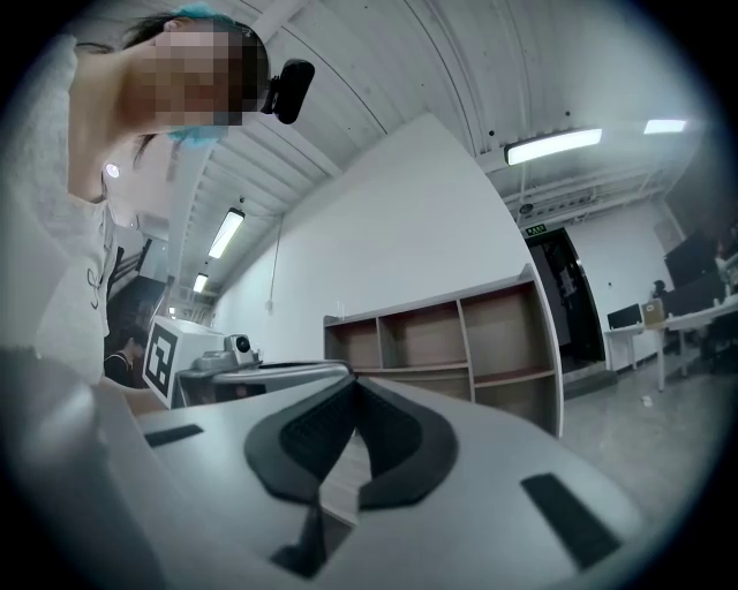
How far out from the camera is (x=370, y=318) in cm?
70.7

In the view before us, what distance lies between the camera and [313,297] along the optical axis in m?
1.190

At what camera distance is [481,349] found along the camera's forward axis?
538 mm

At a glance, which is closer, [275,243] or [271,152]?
[271,152]

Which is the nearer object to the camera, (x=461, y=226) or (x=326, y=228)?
(x=461, y=226)

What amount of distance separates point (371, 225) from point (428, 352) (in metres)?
0.785

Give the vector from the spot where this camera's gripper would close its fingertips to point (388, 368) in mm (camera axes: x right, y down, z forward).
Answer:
(104, 236, 532)

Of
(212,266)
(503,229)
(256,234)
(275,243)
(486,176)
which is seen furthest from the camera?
(212,266)

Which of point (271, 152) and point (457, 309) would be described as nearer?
point (457, 309)

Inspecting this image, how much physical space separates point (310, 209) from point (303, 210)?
0.138m

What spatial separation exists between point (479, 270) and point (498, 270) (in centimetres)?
7.8

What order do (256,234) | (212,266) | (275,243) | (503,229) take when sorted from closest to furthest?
(503,229)
(275,243)
(256,234)
(212,266)

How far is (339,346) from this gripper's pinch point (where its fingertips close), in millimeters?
800

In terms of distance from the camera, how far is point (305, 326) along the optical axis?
1167mm

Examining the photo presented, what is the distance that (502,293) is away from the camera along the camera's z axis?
485 mm

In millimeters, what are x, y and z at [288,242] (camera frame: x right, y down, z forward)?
(-759, -526, 1656)

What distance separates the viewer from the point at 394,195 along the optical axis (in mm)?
976

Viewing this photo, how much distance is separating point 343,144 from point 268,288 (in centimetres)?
160.7

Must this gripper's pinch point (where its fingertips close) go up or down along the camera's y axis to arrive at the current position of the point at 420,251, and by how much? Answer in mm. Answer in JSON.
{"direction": "up", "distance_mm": 256}

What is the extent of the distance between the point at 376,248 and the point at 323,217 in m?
0.712

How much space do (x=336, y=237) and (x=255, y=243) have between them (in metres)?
1.987

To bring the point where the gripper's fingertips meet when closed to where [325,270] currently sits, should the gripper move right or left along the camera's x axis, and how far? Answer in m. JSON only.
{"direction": "left", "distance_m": 0.252}

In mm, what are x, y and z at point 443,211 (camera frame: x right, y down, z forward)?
(398, -411, 769)

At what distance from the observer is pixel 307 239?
4.741 ft

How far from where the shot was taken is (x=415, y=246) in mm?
818

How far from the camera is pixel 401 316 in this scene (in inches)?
27.83

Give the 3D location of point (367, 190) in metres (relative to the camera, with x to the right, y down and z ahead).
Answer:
(0.030, -0.745, 1.140)
